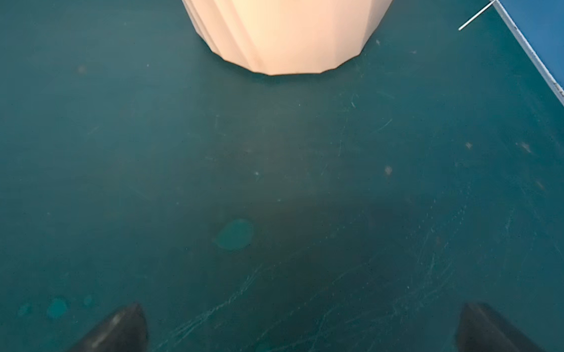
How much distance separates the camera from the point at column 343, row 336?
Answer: roughly 15.8 centimeters
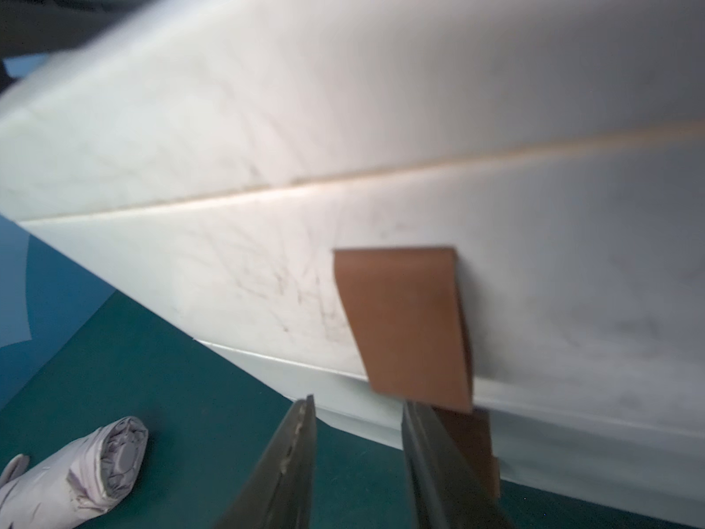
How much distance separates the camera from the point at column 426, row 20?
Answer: roughly 3.2 centimeters
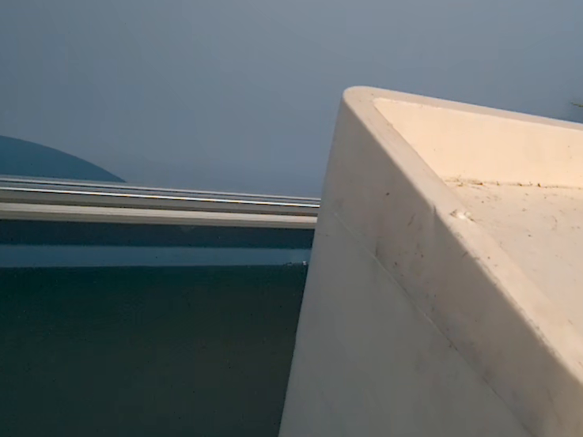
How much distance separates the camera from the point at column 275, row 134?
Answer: roughly 63.2 centimeters
